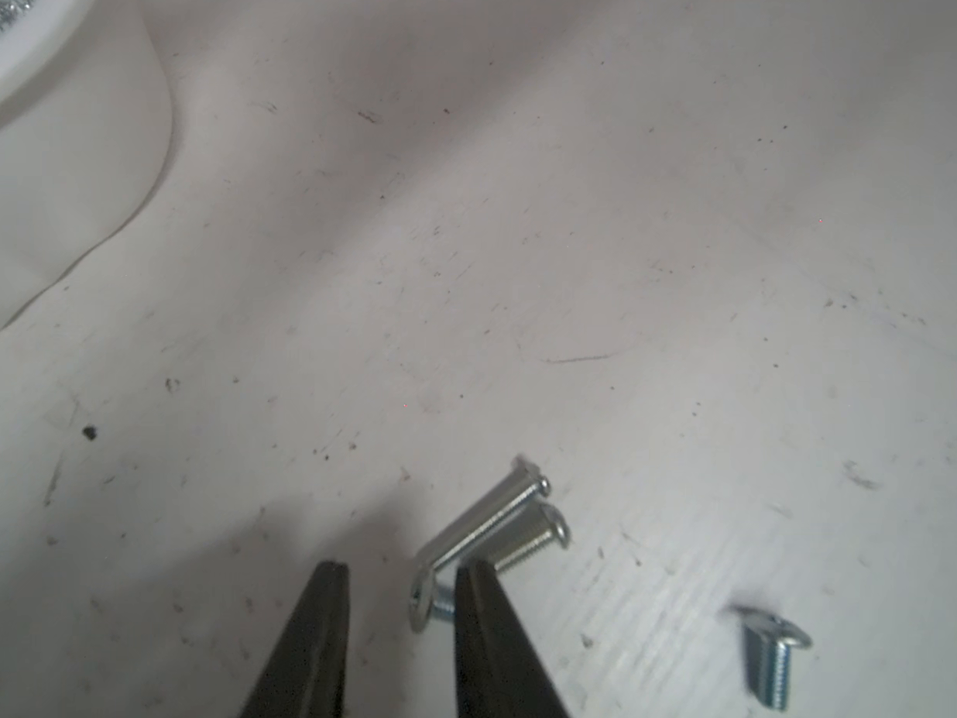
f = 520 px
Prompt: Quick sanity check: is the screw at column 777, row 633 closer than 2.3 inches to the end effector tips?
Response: no

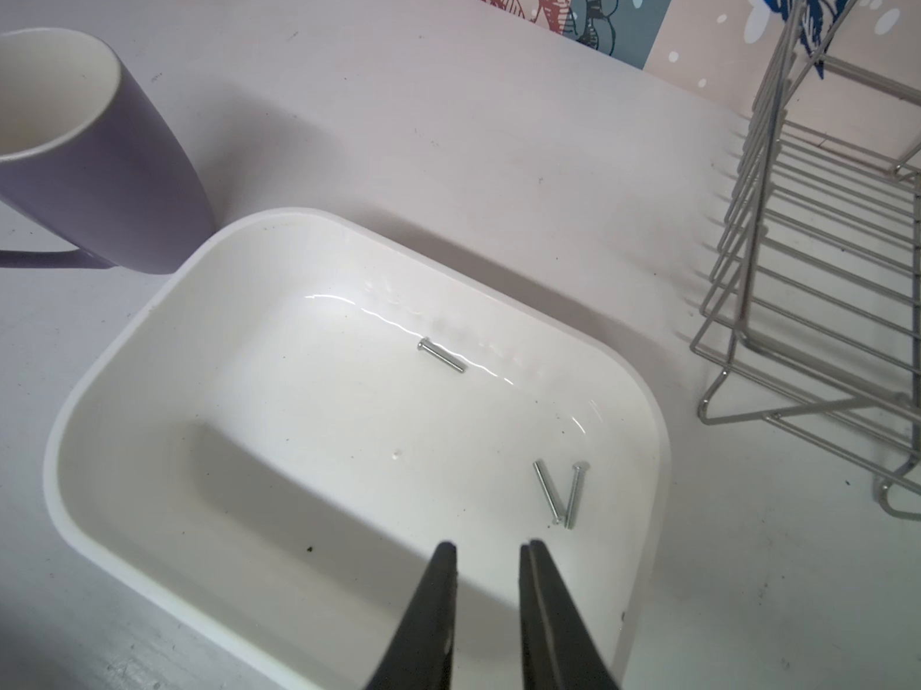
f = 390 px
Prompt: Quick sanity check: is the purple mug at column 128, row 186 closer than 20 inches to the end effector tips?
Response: yes

